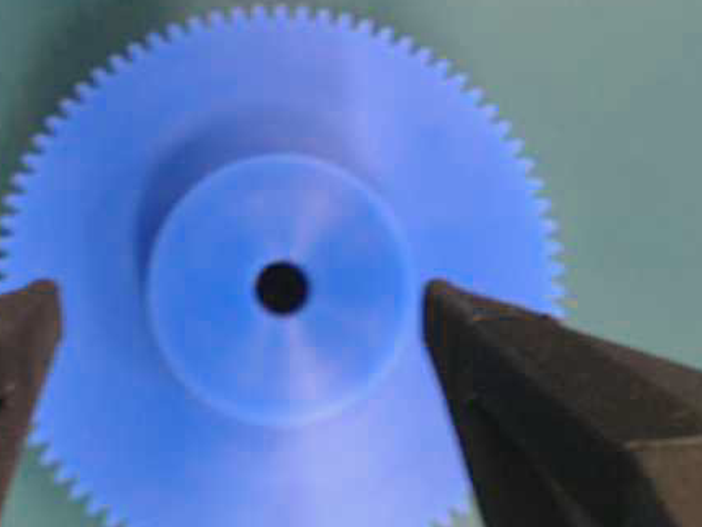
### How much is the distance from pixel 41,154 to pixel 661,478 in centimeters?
Approximately 15.6 cm.

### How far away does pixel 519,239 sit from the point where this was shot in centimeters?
Approximately 22.1 cm.

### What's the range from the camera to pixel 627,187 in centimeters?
Approximately 23.8 cm.

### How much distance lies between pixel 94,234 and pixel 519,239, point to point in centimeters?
Approximately 8.8 cm.

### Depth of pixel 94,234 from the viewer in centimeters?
Approximately 21.1 cm.

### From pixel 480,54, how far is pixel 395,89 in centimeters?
Approximately 2.6 cm.

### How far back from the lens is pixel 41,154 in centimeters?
Approximately 21.3 cm.

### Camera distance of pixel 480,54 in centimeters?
Approximately 23.6 cm.

